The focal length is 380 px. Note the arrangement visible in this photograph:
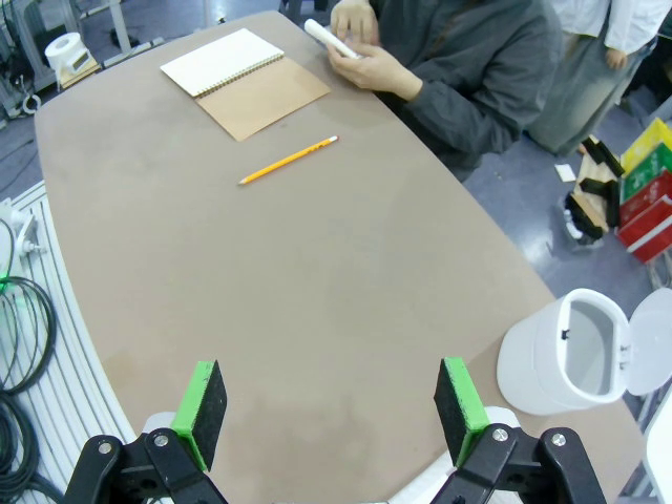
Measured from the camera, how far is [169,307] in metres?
0.451

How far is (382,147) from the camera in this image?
0.603 m

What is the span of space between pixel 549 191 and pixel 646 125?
1.998m

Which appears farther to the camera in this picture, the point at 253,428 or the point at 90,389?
the point at 90,389

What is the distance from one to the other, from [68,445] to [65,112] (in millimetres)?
606

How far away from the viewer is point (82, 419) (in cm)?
48.5

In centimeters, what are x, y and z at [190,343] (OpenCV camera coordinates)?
(-17.8, 10.1, 43.6)

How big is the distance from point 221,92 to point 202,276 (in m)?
0.352

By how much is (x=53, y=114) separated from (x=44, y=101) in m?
1.769

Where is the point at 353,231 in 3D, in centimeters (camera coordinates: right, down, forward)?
(2.4, -4.2, 52.9)

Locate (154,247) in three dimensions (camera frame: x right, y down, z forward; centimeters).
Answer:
(-24.8, -2.0, 48.2)

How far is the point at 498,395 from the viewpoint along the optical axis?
0.454 metres

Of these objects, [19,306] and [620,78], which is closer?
[19,306]

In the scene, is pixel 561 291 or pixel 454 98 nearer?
pixel 454 98

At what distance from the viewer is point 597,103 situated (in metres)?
1.478

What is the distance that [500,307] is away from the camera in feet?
1.667

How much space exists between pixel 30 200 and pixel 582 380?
1.057 m

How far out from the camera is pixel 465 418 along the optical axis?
0.324 feet

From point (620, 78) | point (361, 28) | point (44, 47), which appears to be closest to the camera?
point (361, 28)

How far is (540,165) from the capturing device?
1923mm

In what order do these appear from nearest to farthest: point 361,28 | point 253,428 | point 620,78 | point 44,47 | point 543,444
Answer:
point 543,444, point 253,428, point 361,28, point 620,78, point 44,47

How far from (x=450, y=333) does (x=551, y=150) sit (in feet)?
6.513

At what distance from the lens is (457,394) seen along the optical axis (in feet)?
0.358
